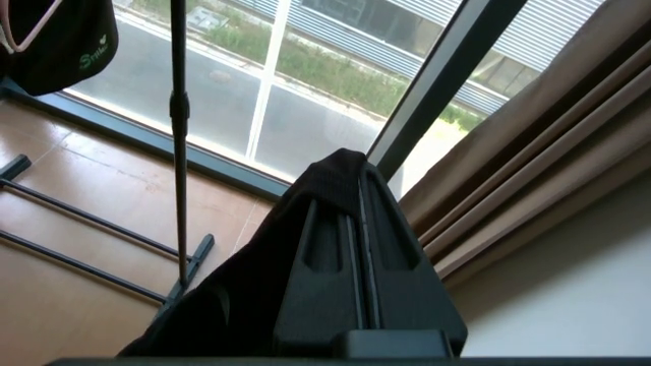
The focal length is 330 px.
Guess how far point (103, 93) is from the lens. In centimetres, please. 133.9
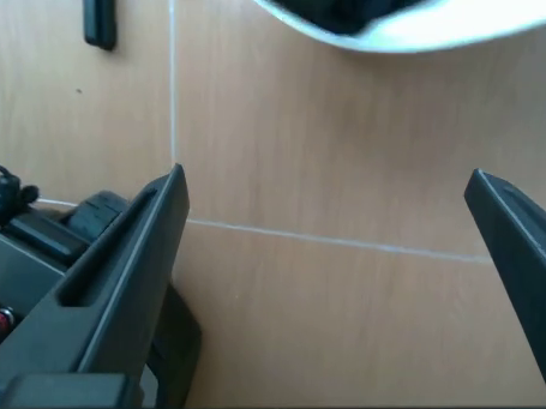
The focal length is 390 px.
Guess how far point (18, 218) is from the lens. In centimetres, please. 51.0
